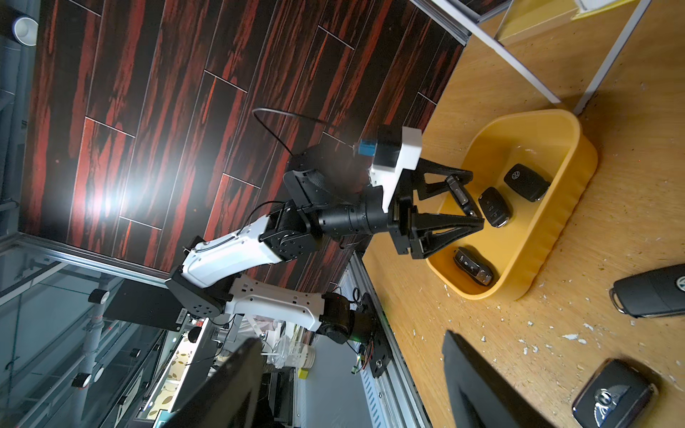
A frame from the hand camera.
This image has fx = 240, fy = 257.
In the pointing direction, the distance still to close between the jaws and the black car key at (524,180) is 0.266 m.
In this image, the black car key at (524,180) sits on the gripper's right.
